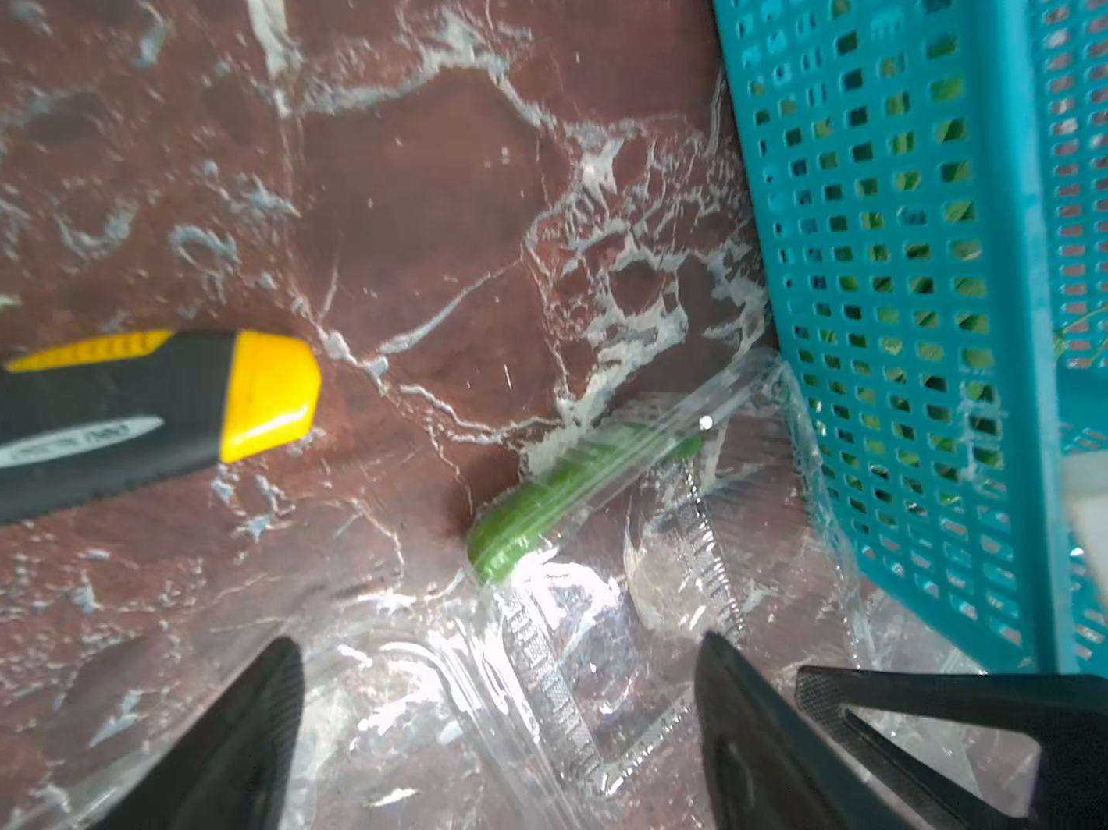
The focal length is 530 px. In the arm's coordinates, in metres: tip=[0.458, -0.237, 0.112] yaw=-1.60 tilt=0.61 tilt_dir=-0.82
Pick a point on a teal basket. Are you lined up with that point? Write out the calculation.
Teal basket: pixel (984, 54)
Where the gripper would land if lowered straight down: (377, 509)
Gap right in the picture ≈ 0.128 m
Gap up in the picture ≈ 0.119 m
Picture right, in the arm's axes = (cos(yaw), sin(yaw)) = (cos(-1.60), sin(-1.60)) = (-0.029, -1.000)
Picture up, in the arm's axes = (-sin(yaw), cos(yaw)) = (1.000, -0.029)
Move = gap right × picture right + gap up × picture up = 0.128 × (-0.029, -1.000) + 0.119 × (1.000, -0.029) = (0.115, -0.131) m
Goal = tip + move = (0.458, -0.237) + (0.115, -0.131) = (0.573, -0.368) m
Length of the move = √(0.115² + (-0.131)²) = 0.174 m
Lined up (within 0.02 m)? 0.174 ≥ 0.02, so no
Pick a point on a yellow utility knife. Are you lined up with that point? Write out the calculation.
Yellow utility knife: pixel (94, 418)
Where the gripper would land if lowered straight down: (377, 509)
Gap right in the picture ≈ -0.071 m
Gap up in the picture ≈ 0.036 m
Picture right, in the arm's axes = (cos(yaw), sin(yaw)) = (cos(-1.60), sin(-1.60)) = (-0.029, -1.000)
Picture up, in the arm's axes = (-sin(yaw), cos(yaw)) = (1.000, -0.029)
Move = gap right × picture right + gap up × picture up = -0.071 × (-0.029, -1.000) + 0.036 × (1.000, -0.029) = (0.038, 0.070) m
Goal = tip + move = (0.458, -0.237) + (0.038, 0.070) = (0.496, -0.167) m
Length of the move = √(0.038² + 0.070²) = 0.080 m
Lined up (within 0.02 m)? 0.080 ≥ 0.02, so no
